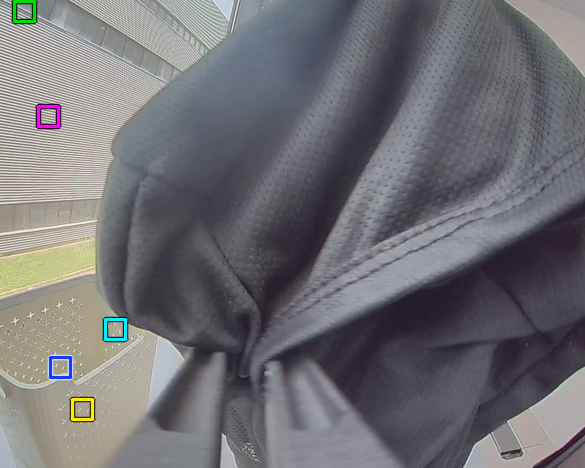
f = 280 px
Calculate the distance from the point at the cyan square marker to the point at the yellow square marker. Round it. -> 32 cm.
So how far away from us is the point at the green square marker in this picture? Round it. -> 33 cm.
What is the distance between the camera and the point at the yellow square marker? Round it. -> 38 cm.
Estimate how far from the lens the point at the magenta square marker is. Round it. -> 53 cm.
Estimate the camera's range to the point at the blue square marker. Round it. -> 55 cm.
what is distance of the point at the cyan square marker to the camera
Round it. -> 67 cm.
